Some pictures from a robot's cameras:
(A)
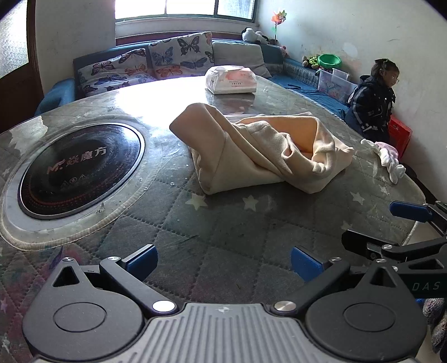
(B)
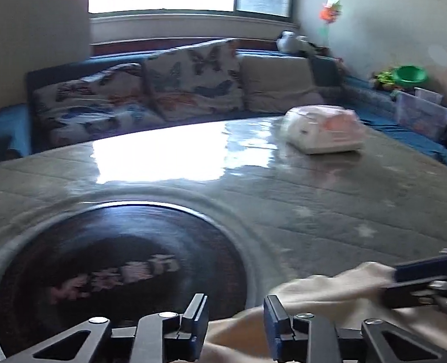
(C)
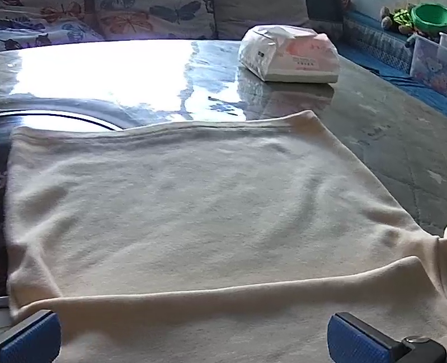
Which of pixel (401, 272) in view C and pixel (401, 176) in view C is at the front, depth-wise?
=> pixel (401, 272) in view C
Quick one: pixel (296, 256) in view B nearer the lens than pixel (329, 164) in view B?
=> Yes
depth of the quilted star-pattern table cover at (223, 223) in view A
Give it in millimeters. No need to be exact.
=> 210
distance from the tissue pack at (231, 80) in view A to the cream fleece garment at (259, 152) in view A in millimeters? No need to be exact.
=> 307
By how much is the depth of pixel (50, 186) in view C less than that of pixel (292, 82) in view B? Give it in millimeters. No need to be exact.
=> 1843
